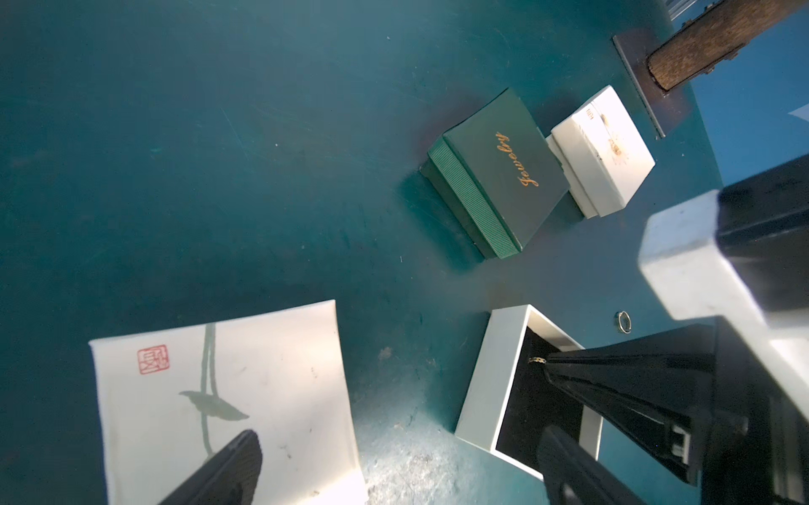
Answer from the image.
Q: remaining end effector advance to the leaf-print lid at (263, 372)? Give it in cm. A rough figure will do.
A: Roughly 2cm.
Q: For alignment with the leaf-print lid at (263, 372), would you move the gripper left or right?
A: Confirmed: left.
